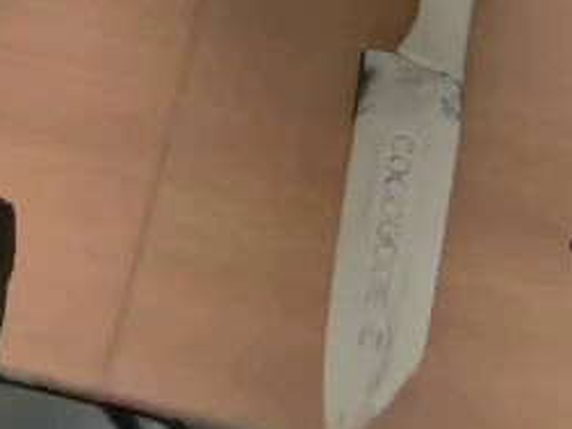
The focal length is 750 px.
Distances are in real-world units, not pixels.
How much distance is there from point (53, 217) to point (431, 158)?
0.559 ft

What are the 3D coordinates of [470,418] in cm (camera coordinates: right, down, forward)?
(7.7, 8.6, 31.5)

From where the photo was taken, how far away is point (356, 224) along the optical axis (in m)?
0.322

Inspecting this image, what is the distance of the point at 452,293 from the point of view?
0.325 m

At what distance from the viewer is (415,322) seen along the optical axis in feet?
1.019

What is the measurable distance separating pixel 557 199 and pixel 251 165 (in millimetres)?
135

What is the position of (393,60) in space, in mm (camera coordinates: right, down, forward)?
(46, -68, 334)

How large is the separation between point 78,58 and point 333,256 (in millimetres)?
153

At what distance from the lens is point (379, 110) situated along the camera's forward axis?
0.330m

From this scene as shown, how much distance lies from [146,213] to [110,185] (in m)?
0.022

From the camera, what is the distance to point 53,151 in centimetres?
34.3

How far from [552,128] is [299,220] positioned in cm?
12.0

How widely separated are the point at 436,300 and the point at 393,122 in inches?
3.11

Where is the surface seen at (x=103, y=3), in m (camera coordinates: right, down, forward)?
(-0.088, -0.101, 0.358)

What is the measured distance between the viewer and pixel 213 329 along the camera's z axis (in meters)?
0.324

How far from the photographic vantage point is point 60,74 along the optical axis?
35.1cm

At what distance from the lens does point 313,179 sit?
337 mm

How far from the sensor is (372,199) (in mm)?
322
